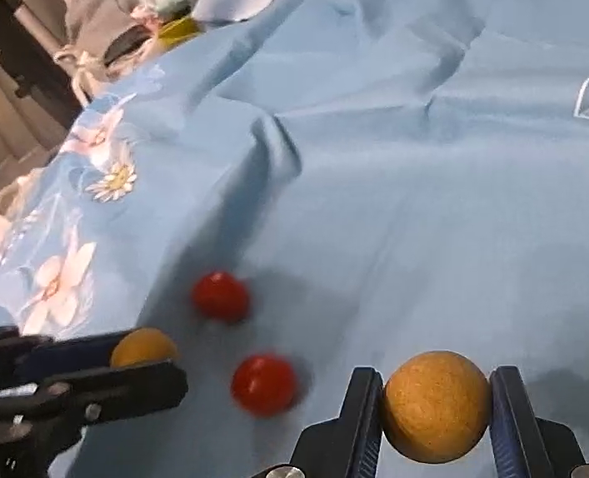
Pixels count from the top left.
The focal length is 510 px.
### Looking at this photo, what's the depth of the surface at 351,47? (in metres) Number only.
0.413

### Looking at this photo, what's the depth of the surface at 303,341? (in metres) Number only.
0.239

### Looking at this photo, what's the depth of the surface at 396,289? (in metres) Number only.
0.235

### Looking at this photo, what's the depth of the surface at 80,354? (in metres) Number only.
0.187

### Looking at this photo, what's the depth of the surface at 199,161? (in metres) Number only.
0.349

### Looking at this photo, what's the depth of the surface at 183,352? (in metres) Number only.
0.258

